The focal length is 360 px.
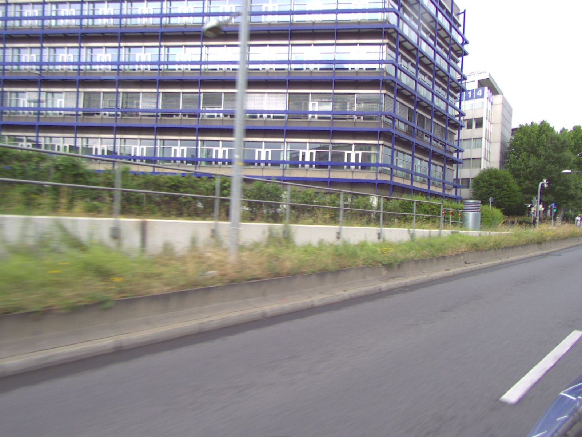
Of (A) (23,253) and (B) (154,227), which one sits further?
(B) (154,227)

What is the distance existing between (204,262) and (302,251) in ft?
7.47

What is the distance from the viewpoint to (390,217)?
2105 cm

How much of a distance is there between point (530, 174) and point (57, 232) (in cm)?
6968

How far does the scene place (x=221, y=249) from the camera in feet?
23.6

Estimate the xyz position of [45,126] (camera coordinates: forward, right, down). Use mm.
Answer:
(31178, -21635, -7774)

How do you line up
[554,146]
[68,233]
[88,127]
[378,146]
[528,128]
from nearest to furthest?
[68,233], [378,146], [88,127], [554,146], [528,128]

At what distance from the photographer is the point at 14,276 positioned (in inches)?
166

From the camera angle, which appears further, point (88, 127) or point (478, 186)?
point (478, 186)

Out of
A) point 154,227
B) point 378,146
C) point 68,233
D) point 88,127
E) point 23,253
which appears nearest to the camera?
point 23,253

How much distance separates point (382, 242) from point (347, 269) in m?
3.32

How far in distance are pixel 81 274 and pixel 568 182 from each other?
65.6 metres

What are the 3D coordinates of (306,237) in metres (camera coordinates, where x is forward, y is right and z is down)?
(9.47, 0.39, 0.47)

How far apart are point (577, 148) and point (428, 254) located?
70001mm

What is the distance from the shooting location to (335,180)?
28495mm

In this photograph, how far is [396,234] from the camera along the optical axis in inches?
482

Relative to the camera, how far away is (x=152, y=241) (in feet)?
22.4

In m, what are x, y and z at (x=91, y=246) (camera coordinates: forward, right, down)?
(5.28, -2.95, 0.40)

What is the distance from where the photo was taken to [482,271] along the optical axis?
34.1ft

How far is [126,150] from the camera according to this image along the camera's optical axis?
31.2 metres

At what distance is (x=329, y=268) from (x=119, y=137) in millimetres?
28919

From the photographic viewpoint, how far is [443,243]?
11783 millimetres

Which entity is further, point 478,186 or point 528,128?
point 528,128
